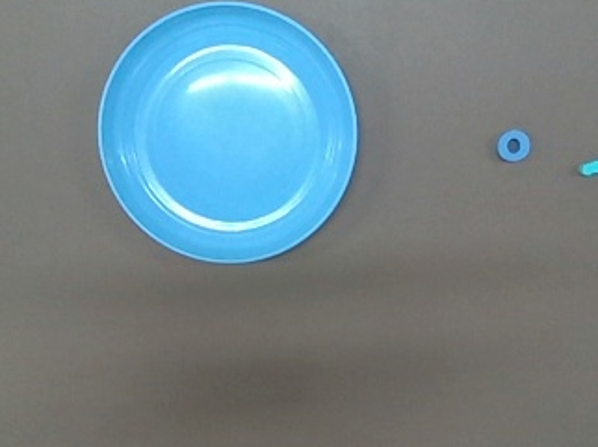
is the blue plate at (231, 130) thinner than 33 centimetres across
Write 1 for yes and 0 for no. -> 1
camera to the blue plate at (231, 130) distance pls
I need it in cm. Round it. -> It's about 57 centimetres away.
